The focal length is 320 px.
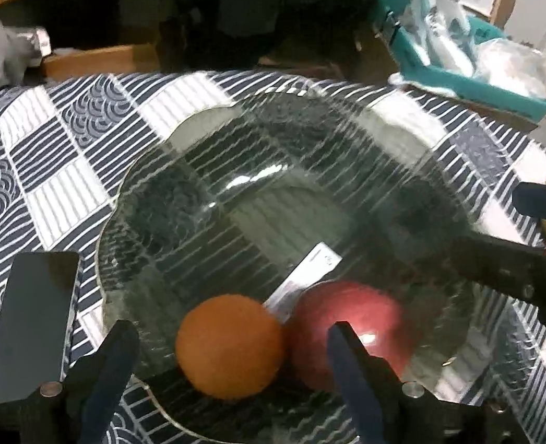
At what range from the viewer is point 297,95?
241mm

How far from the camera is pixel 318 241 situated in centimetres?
24.1

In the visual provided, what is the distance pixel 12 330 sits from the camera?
0.587ft

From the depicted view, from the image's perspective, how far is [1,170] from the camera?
9.89 inches

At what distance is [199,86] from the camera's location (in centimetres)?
29.1

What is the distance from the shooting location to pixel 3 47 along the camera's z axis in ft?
1.316

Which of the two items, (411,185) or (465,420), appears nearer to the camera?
(465,420)

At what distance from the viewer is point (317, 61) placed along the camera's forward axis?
699mm

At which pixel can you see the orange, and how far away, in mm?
(229,346), 153 mm

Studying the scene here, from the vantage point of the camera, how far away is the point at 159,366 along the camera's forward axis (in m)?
0.173

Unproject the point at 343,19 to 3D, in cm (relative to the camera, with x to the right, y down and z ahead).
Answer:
(14.6, -38.3, 51.3)

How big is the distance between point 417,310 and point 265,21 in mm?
463

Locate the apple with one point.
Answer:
[358,332]

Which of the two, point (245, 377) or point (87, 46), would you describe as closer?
point (245, 377)

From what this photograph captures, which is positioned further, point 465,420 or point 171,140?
point 171,140

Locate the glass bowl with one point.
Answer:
[181, 201]

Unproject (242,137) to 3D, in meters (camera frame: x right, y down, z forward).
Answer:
(-0.024, -0.072, 0.265)

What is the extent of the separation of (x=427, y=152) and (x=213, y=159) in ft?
0.551

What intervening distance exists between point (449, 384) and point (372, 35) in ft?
1.871

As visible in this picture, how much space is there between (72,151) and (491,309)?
1.331ft
